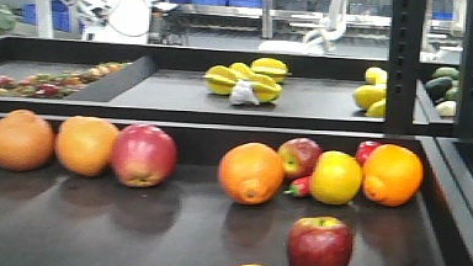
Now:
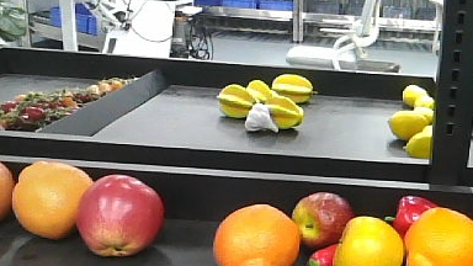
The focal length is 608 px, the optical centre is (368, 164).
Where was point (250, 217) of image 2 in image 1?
[247, 150]
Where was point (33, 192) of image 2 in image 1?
[75, 138]
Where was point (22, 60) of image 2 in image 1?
[25, 48]
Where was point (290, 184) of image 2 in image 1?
[273, 134]
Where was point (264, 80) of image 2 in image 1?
[244, 63]
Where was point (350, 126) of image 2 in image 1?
[320, 100]
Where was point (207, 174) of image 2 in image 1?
[207, 127]
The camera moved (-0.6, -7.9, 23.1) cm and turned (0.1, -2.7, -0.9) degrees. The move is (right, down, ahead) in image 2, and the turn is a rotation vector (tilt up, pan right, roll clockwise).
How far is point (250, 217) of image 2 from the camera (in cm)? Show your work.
In image 1: (247, 150)
Lens distortion: small
Corrected for the turn = (247, 150) rotated by (-0.1, 2.7, 0.9) degrees = (277, 150)
Parallax in y = 150 - 217 = -67 px
Pixels from centre = 150 - 164 = -14 px
Depth = (focal length * move down - pixels from centre * move ahead) / parallax = (608 * (-7.9) - (-14) * 23.1) / (-67) = (-4803.2 - (-323.4)) / (-67) = -4479.8 / (-67) = 66.9 cm
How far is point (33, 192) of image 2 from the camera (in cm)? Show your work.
In image 1: (75, 138)
Lens distortion: too large to triangulate
Estimated depth ≈ 73.3 cm
